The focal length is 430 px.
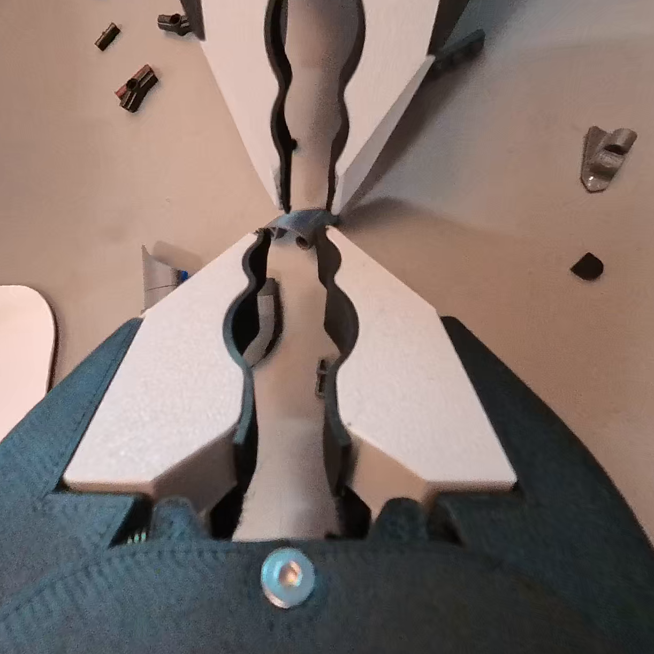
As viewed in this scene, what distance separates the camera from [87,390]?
0.248 feet

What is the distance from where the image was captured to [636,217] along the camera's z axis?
156mm

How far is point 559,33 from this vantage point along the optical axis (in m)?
0.165

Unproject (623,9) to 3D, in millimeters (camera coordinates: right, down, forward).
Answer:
(113, -123, 161)

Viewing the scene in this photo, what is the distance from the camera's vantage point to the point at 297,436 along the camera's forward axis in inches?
6.96

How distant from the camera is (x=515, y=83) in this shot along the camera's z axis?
0.551ft

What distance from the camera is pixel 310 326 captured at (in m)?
0.179

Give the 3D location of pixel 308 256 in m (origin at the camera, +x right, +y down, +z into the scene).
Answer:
(-0.009, -0.032, 0.182)

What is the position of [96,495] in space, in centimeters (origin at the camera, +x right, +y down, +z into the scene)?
(-3.3, 2.3, 6.3)

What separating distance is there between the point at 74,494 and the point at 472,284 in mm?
144

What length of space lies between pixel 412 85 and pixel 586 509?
11.1 centimetres

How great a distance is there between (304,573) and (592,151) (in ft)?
0.563

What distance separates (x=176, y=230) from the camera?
0.648 ft

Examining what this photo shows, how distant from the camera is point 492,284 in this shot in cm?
16.5

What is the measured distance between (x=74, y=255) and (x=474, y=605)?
0.226 metres

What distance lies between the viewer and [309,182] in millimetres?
184
